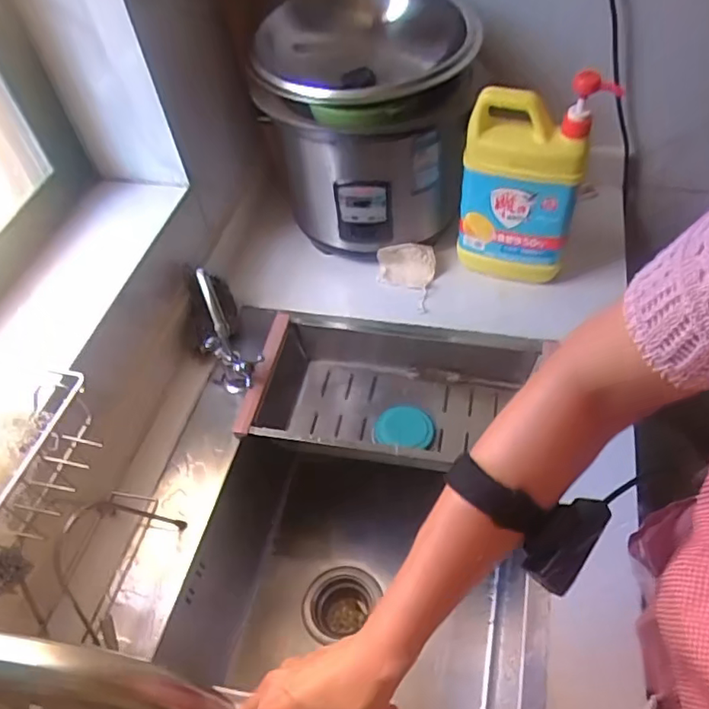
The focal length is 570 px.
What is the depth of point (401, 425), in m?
0.745
